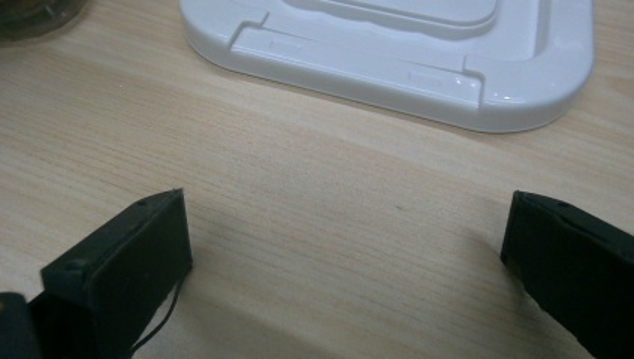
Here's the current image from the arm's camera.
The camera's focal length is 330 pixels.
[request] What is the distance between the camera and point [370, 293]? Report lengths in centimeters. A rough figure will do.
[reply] About 9 centimeters.
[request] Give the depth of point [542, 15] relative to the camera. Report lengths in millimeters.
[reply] About 134 millimeters.
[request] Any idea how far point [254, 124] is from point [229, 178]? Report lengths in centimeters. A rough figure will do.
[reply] About 2 centimeters.
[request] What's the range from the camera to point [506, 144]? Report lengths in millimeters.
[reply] About 114 millimeters.
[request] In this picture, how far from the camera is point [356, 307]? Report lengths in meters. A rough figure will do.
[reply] About 0.09 meters.
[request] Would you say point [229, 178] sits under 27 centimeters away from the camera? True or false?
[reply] True.
